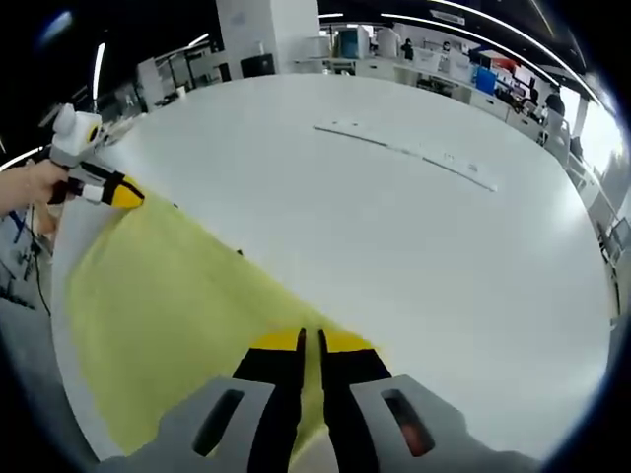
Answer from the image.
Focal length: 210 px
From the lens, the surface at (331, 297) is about 14 centimeters away.
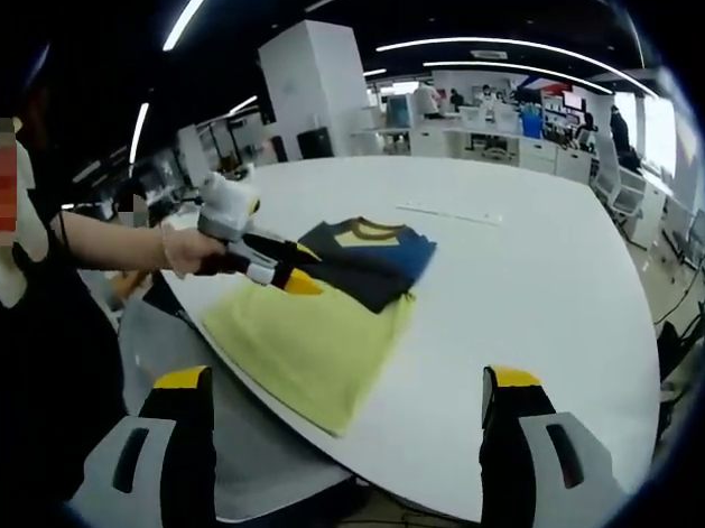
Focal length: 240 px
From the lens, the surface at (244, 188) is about 25 centimeters away.
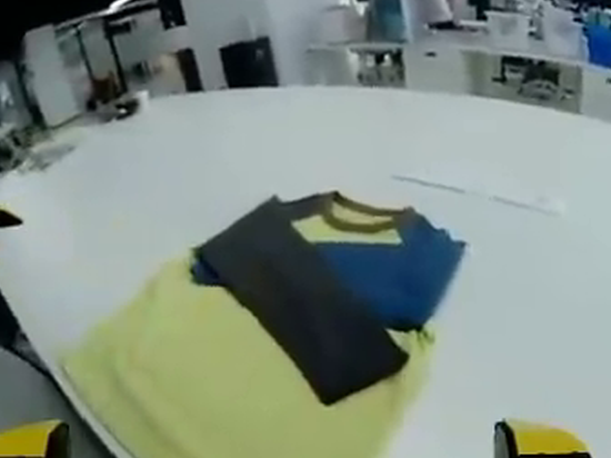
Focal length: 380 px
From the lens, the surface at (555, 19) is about 170 centimeters away.
